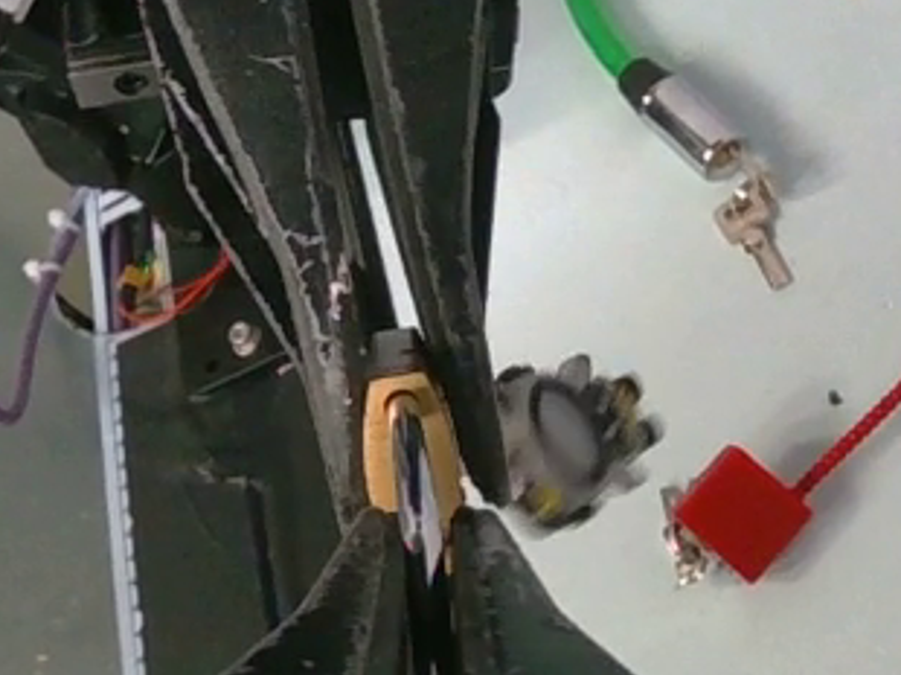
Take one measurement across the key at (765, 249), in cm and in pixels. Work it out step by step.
Real size ≈ 3.9 cm
Opposite edges: (736, 190), (784, 286)
Size in the image = sqrt((784 - 736)^2 + (286 - 190)^2) = 107 px
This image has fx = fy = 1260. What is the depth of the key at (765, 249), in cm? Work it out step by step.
Distance from the camera = focal length * real size / size in the image = 1260 * 3.9 / 107 = 45.9 cm
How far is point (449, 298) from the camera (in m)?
0.174
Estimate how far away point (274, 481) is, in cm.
49.6
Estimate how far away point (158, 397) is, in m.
0.540
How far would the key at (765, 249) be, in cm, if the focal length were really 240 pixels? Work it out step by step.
Distance from the camera = focal length * real size / size in the image = 240 * 3.9 / 107 = 8.7 cm
